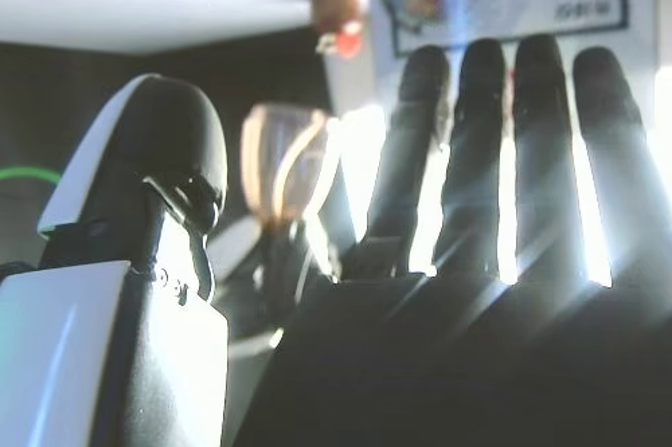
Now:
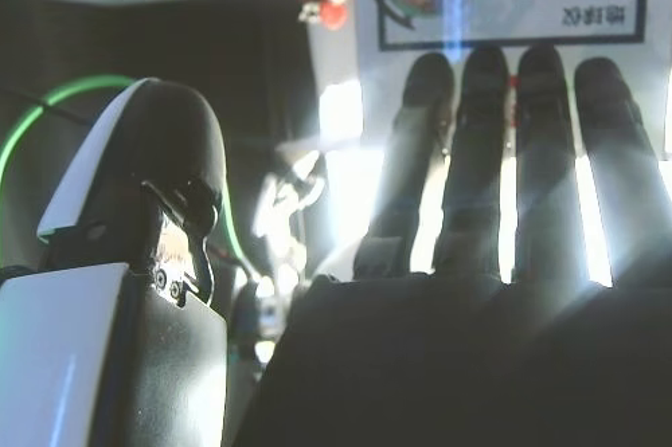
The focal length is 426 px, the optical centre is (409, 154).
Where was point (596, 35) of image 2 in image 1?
[586, 26]
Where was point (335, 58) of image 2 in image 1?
[352, 86]
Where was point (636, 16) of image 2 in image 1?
[620, 6]
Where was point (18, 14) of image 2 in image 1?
[58, 65]
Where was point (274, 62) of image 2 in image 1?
[294, 95]
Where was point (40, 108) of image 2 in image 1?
hidden
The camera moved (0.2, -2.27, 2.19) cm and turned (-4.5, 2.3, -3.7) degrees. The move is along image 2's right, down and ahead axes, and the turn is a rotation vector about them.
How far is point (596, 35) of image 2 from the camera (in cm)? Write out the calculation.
Same point in image 1: (586, 26)
Lens distortion: small
Without the rotation = (586, 26) rotated by (4.5, -2.3, 3.7) degrees = (580, 2)
Parallax in y = 2 - 35 = -33 px
Pixels from centre = 2 - 154 = -152 px
Depth = (focal length × move down - pixels from centre × move ahead) / parallax = (426 × (-2.27) - (-152) × 2.19) / (-33) = (-967.02 - (-332.88)) / (-33) = -634.14 / (-33) = 19.2 cm
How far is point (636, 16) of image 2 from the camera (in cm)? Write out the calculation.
Same point in image 1: (620, 6)
Lens distortion: small
Without the rotation = (620, 6) rotated by (4.5, -2.3, 3.7) degrees = (615, -16)
Parallax in y = -16 - 16 = -32 px
Pixels from centre = -16 - 154 = -170 px
Depth = (focal length × move down - pixels from centre × move ahead) / parallax = (426 × (-2.27) - (-170) × 2.19) / (-32) = (-967.02 - (-372.3)) / (-32) = -594.72 / (-32) = 18.6 cm
